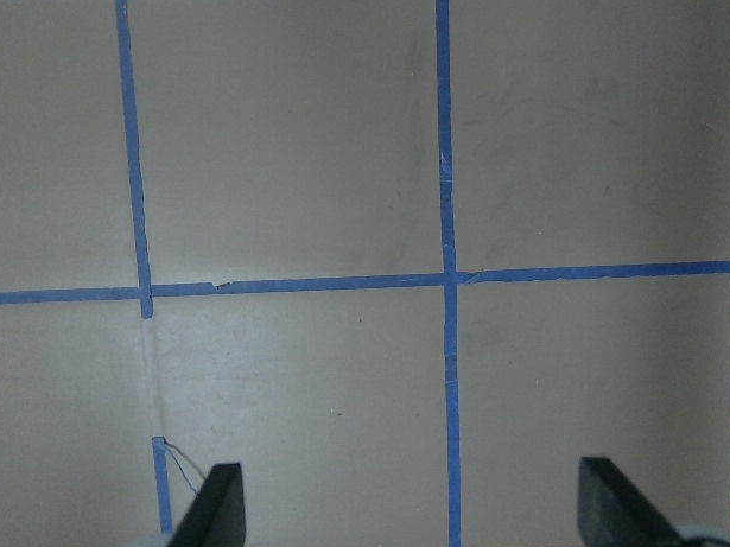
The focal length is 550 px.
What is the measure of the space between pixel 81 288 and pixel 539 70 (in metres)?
0.40

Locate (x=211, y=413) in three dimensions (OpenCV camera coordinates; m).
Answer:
(-0.127, 0.117, 0.460)

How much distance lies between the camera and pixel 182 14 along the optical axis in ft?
1.37

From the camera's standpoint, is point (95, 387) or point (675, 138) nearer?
point (675, 138)

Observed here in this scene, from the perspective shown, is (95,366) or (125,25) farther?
(95,366)

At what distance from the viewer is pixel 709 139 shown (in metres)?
0.42

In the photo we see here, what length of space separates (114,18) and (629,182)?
414mm

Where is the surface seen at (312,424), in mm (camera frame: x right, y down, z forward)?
(-43, 125, 458)

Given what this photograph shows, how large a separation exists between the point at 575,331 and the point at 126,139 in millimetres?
386

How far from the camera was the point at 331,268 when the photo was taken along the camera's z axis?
1.445ft

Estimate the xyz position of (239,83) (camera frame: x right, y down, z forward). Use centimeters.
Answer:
(-9.6, -14.6, 42.4)

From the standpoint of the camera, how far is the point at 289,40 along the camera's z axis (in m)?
0.42

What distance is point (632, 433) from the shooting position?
45.2 cm

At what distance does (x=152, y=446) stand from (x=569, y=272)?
372 millimetres

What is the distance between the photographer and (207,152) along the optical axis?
431 millimetres

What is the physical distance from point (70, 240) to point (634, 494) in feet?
1.46

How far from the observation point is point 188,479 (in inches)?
18.43

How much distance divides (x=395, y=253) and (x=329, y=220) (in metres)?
0.06

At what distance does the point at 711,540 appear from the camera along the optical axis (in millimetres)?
102

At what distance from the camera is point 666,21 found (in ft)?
1.34
